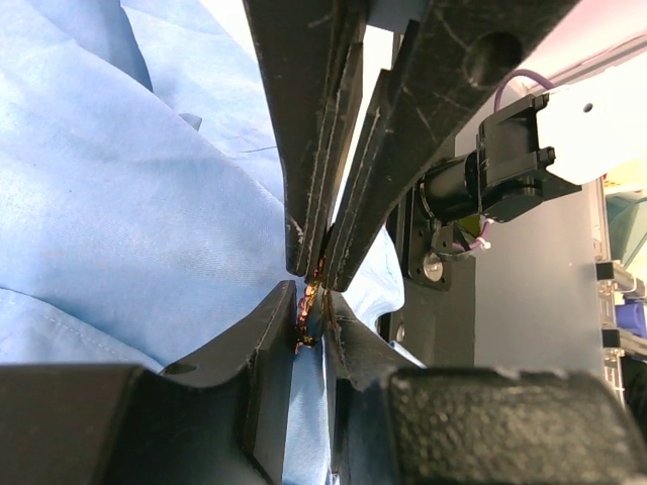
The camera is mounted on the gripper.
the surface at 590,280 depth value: 679 millimetres.
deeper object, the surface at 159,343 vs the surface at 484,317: The surface at 484,317.
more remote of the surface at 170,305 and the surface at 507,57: The surface at 170,305.
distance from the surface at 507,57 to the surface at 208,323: 135 millimetres.
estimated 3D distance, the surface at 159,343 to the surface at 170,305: 15 millimetres.
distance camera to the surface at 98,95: 176 millimetres.
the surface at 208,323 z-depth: 157 millimetres.
